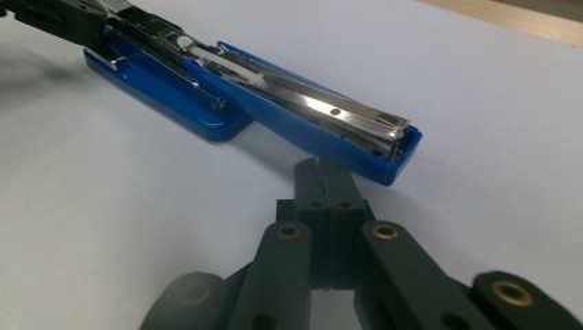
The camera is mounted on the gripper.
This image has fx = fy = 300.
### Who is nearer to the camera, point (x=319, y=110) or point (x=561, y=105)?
Point (x=319, y=110) is closest.

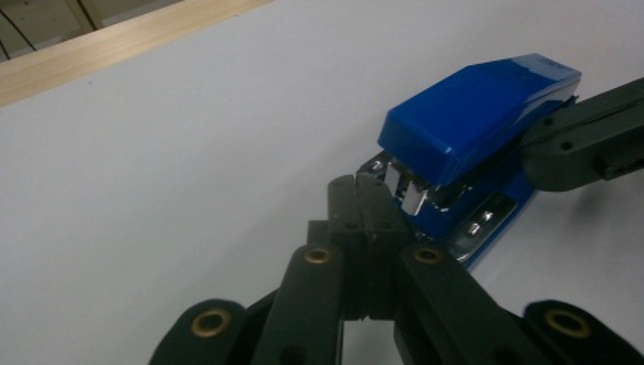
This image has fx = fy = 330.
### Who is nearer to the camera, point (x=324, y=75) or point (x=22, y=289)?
Point (x=22, y=289) is closest.

